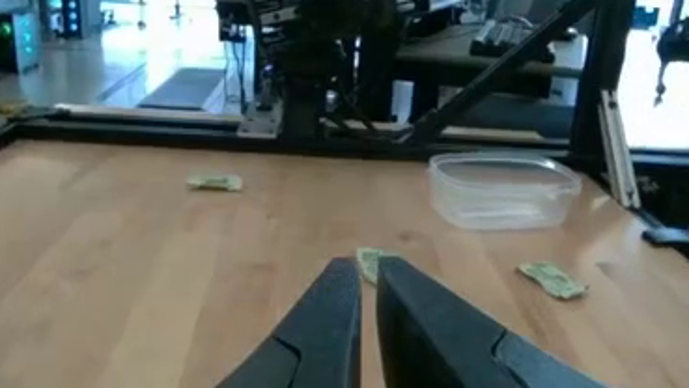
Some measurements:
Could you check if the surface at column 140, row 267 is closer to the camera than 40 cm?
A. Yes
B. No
B.

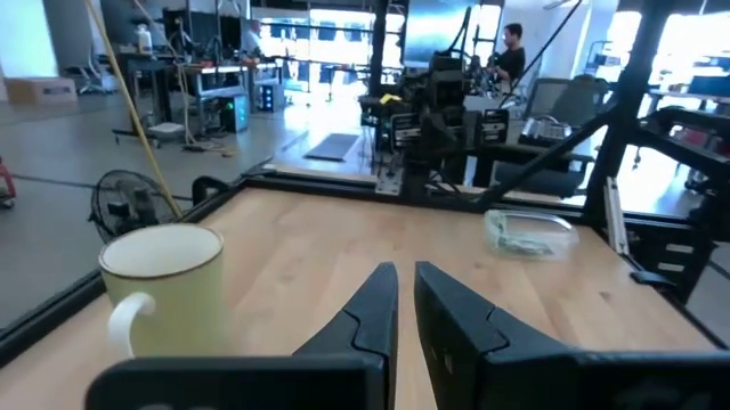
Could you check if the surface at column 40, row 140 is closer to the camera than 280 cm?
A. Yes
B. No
B.

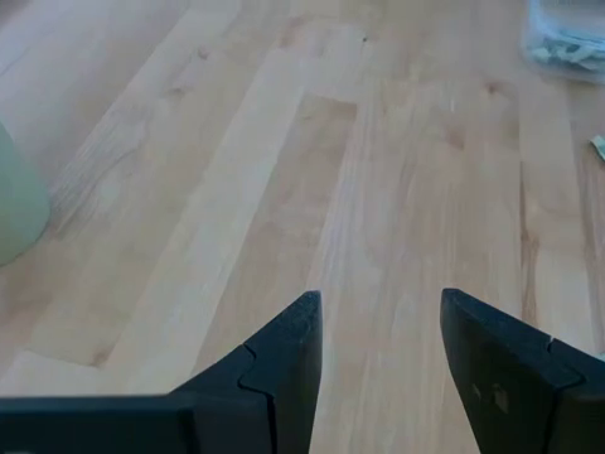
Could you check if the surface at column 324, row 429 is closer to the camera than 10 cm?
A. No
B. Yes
A.

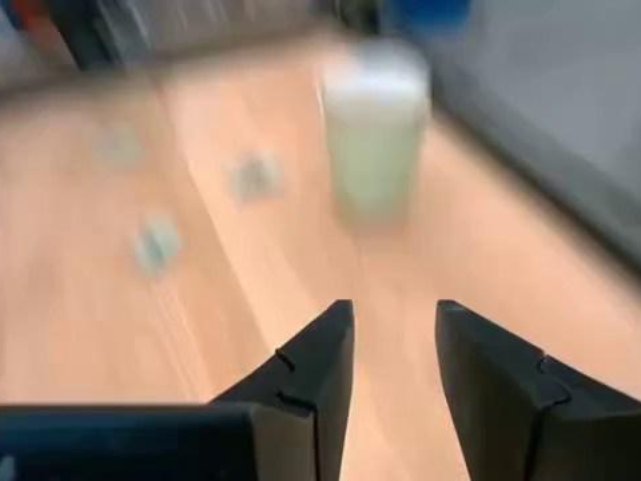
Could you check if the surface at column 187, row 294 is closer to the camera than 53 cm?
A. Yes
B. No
A.

